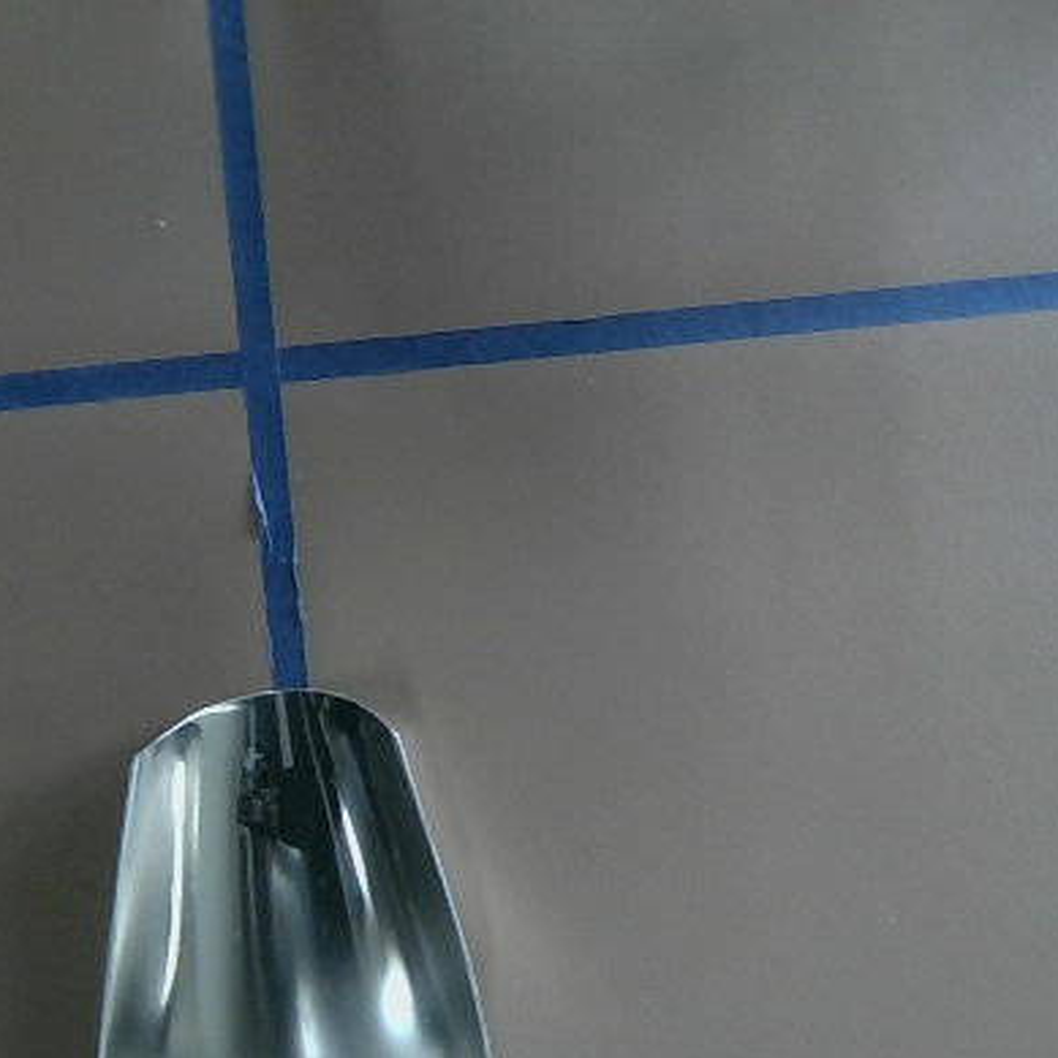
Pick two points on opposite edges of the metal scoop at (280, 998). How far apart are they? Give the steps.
Real span ≈ 9.5 cm
Endpoints: (104, 998), (477, 998)
Span in the image = 477 - 104 = 373 px
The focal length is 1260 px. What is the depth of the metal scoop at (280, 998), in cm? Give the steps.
Distance from the camera = focal length · real span / span in the image = 1260 · 9.5 / 373 = 32.1 cm
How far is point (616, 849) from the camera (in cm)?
35.2
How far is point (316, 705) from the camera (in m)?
0.343
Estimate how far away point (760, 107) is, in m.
0.346
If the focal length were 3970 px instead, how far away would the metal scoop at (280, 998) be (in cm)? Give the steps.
Distance from the camera = focal length · real span / span in the image = 3970 · 9.5 / 373 = 101.1 cm
